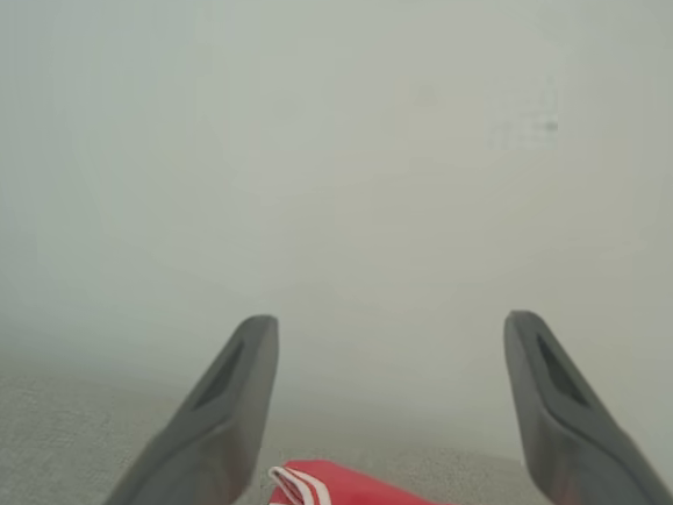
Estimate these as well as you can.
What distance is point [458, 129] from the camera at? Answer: approx. 0.417 meters
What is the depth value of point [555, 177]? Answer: approx. 0.421 meters
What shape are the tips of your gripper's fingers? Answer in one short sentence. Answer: The fingertips are narrow and rounded.
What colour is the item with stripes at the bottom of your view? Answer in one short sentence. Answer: It is red with white stripes.
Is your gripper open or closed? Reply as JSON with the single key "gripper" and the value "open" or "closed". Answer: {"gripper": "open"}
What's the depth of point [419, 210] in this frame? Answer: approx. 0.440 meters
